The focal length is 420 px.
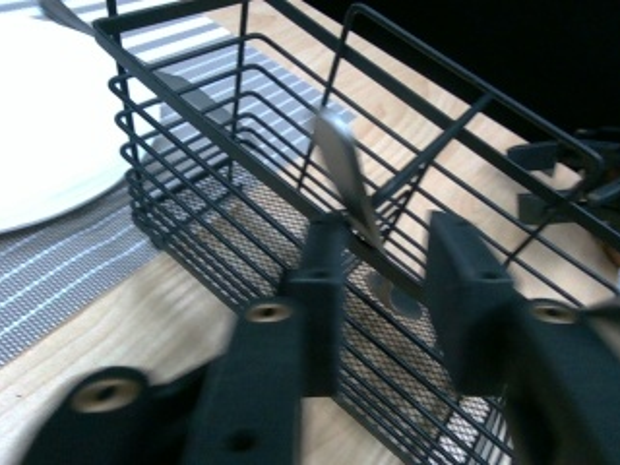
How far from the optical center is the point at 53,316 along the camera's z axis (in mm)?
214

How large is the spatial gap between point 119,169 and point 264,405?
0.238 metres

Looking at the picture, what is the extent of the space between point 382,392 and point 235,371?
0.187m

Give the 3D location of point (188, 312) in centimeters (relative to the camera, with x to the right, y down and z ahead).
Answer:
(-6.4, 4.3, 23.1)

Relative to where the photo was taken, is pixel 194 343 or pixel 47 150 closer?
pixel 194 343

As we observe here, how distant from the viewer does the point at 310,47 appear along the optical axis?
16.93 inches

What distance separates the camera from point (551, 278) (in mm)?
304

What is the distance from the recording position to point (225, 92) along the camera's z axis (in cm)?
35.2

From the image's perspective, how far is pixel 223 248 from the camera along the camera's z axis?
0.261 m

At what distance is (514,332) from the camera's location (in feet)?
0.229

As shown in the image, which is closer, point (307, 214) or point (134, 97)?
point (307, 214)

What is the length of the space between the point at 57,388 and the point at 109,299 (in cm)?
4.7

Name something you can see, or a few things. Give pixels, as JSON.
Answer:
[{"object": "flat metal utensil handle", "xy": [340, 159]}]

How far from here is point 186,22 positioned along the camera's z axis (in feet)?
1.325

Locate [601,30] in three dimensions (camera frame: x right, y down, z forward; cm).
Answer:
(68.1, -47.4, 91.9)

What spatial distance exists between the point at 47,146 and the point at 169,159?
7.0 cm

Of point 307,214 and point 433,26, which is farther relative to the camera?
point 433,26

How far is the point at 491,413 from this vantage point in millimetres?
226
